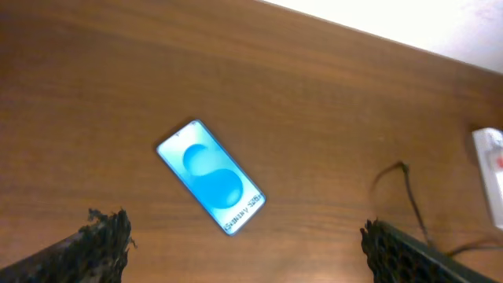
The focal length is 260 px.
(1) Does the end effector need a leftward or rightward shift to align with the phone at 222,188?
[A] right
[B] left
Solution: [B]
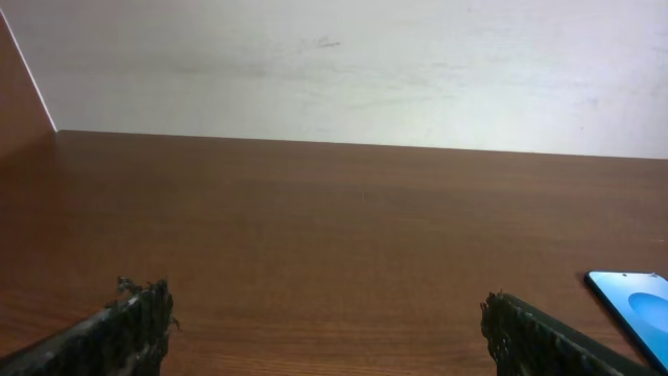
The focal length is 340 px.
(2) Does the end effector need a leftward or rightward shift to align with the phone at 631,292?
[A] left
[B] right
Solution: [B]
